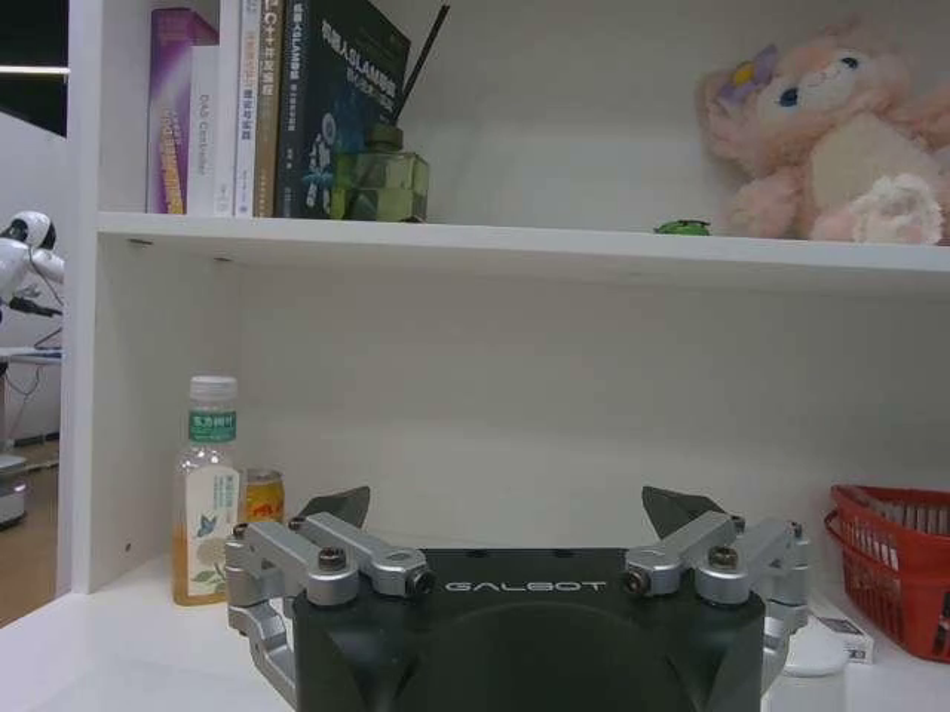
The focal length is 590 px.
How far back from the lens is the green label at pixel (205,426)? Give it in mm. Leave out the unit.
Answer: 522
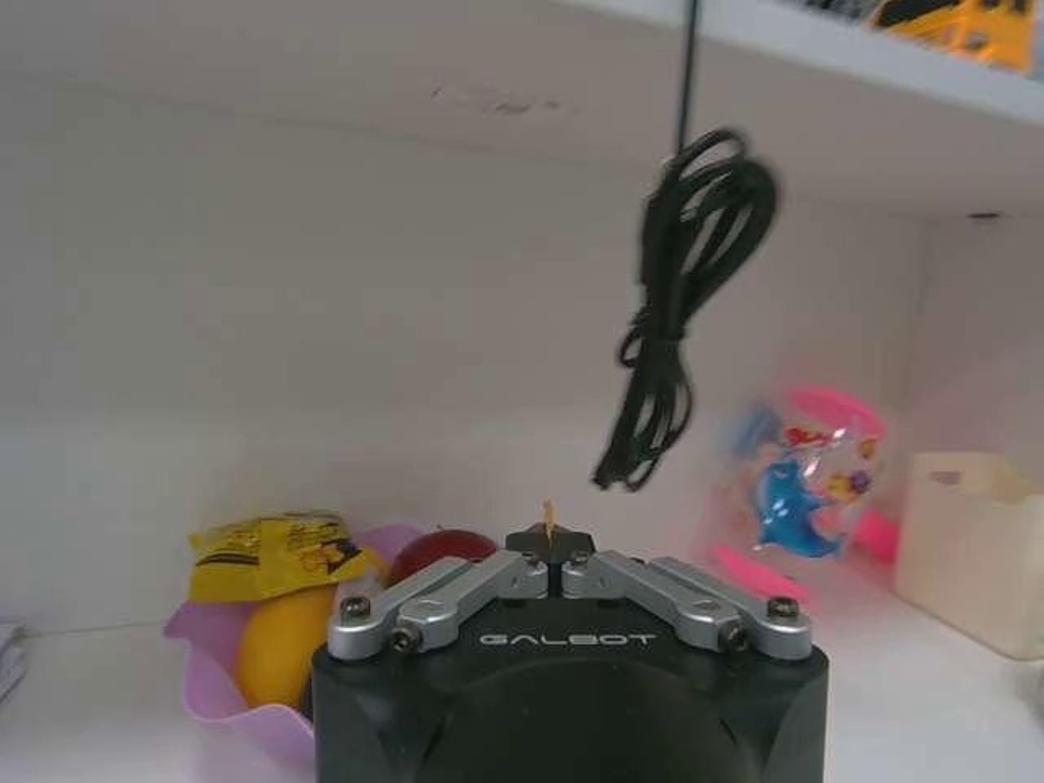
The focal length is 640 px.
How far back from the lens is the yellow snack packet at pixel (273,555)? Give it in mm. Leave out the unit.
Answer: 352
